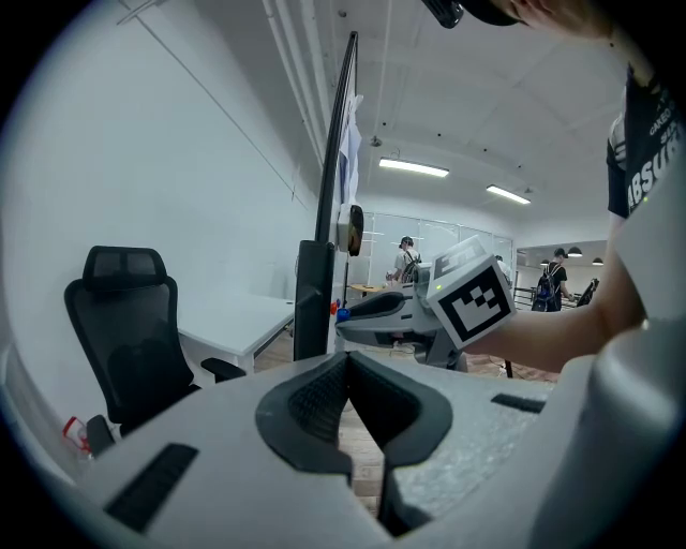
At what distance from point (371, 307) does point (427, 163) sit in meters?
3.860

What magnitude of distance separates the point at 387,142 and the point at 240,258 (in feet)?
10.595

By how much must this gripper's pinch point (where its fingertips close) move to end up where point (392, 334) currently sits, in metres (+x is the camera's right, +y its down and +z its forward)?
(0.044, 0.012, 0.055)

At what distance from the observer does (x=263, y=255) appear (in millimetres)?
1664

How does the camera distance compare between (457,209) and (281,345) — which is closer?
(281,345)

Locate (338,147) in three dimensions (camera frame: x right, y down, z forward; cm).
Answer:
(-0.8, -16.7, 18.2)

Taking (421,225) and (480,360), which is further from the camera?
(421,225)

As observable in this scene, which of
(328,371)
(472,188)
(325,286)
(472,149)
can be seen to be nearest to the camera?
(328,371)

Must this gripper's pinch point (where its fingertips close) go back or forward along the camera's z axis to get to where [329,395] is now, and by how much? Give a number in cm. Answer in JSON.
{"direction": "back", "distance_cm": 3.1}

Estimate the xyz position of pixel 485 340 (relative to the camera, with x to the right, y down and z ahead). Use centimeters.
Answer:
(15.2, 7.3, 13.5)

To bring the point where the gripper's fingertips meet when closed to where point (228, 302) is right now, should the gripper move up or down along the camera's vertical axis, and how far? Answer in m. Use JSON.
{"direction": "down", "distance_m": 0.171}

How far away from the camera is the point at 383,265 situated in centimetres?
341.1

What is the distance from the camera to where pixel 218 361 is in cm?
59.7

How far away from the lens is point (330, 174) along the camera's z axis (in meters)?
0.182

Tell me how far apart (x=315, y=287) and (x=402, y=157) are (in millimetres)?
3763

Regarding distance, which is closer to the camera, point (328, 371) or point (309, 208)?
point (328, 371)

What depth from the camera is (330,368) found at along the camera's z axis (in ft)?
0.277

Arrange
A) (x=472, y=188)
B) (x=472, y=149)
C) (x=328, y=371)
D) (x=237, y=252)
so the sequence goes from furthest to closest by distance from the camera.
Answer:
(x=472, y=188) > (x=472, y=149) > (x=237, y=252) > (x=328, y=371)

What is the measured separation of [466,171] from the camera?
2.670 m

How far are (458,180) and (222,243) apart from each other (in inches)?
176.78

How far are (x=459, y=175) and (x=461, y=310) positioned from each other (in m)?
4.267

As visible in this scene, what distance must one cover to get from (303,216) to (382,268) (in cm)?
190.3

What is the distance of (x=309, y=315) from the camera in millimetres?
163

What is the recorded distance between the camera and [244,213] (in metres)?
1.277

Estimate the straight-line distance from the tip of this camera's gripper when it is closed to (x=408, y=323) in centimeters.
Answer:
7.0

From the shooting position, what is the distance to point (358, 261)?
341.2 centimetres

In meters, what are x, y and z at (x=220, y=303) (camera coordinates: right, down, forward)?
(-0.903, 0.223, 1.002)
